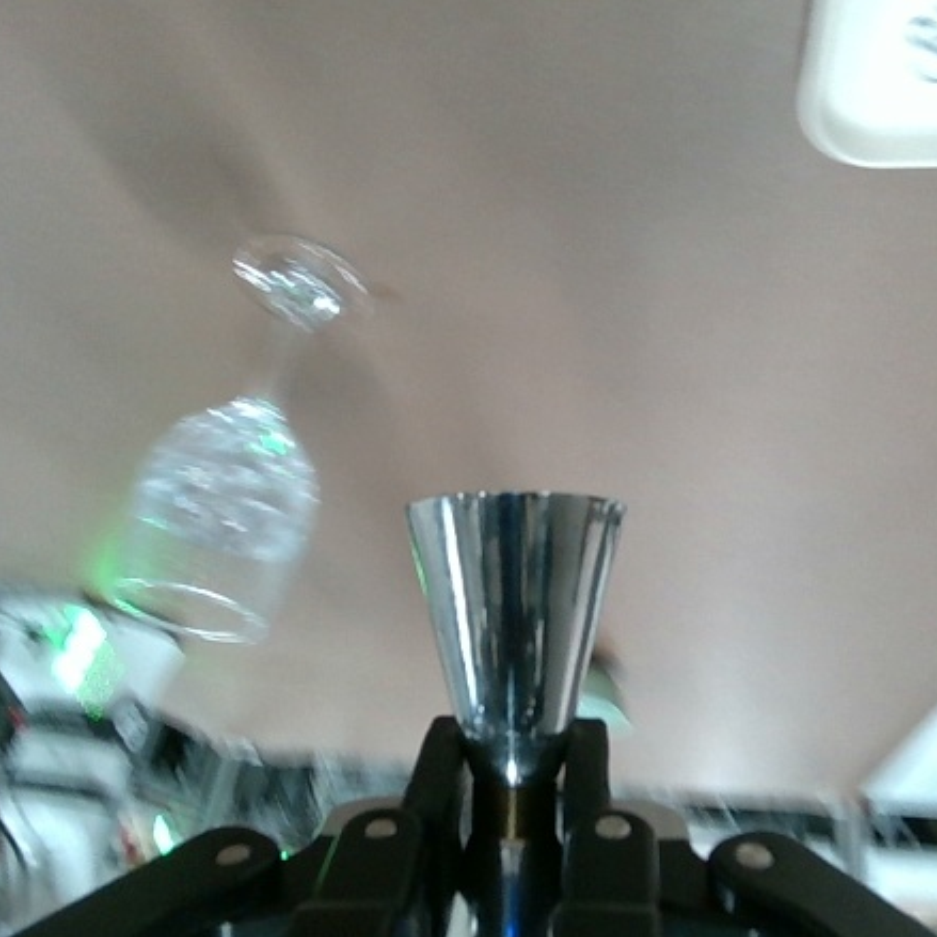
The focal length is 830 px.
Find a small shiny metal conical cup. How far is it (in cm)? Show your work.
Location: (511, 566)
Edge pixels: (515, 494), (515, 786)
Span in the image = 786 - 494 = 292 px
Real span ≈ 4.8 cm
Distance = focal length × real span / span in the image = 830 × 4.8 / 292 = 13.6 cm
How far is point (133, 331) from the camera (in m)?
0.50
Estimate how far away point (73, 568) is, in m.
0.85
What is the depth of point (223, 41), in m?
0.34
